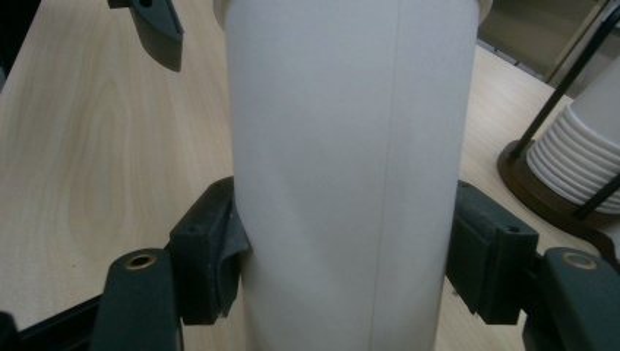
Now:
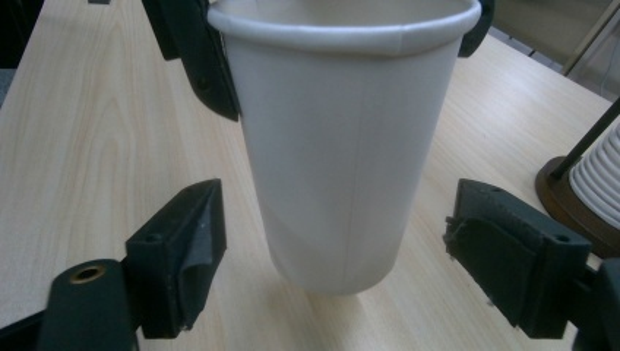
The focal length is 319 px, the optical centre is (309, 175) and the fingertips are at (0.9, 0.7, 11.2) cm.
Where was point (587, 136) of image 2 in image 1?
[538, 118]
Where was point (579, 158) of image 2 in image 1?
[533, 138]
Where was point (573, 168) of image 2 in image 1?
[530, 148]
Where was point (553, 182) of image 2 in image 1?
[512, 160]
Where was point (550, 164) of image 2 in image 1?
[510, 145]
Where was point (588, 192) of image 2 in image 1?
[541, 167]
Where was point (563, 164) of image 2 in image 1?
[520, 143]
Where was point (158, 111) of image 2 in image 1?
[153, 91]
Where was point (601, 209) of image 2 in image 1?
[551, 181]
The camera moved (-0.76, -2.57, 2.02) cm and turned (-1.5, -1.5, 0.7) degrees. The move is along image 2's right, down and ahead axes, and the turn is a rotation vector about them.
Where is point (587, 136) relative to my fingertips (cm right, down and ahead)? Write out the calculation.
In image 1: (538, 118)
Lens distortion: small
Corrected for the turn = (538, 118) rotated by (1.5, 1.5, -0.7) degrees = (551, 105)
Shift in x = 551 − 587 = -36 px
Pixels from centre = 551 − 309 = 242 px
Depth = (focal length × move right − pixels from centre × move ahead) ÷ shift = (319 × (-0.76) − 242 × 2.02) ÷ (-36) = (-242.44 − 488.84) ÷ (-36) = -731.28 ÷ (-36) = 20.3 cm
Right of the camera ≈ 17.9 cm
Down from the camera ≈ -2.5 cm
From the fingertips = (right, down, depth) − fingertips = (17.9, -2.5, 20.3) − (0.9, 0.7, 11.2) = (17.0, -3.2, 9.1) cm
If I closed now, would that point be between the fingertips? no
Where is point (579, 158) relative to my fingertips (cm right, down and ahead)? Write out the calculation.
In image 1: (533, 138)
Lens distortion: small
Corrected for the turn = (533, 138) rotated by (1.5, 1.5, -0.7) degrees = (546, 126)
Shift in x = 546 − 579 = -33 px
Pixels from centre = 546 − 309 = 237 px
Depth = (focal length × move right − pixels from centre × move ahead) ÷ shift = (319 × (-0.76) − 237 × 2.02) ÷ (-33) = (-242.44 − 478.74) ÷ (-33) = -721.18 ÷ (-33) = 21.9 cm
Right of the camera ≈ 18.8 cm
Down from the camera ≈ -1.2 cm
From the fingertips = (right, down, depth) − fingertips = (18.8, -1.2, 21.9) − (0.9, 0.7, 11.2) = (17.9, -1.9, 10.7) cm
If I closed now, would that point be between the fingertips? no
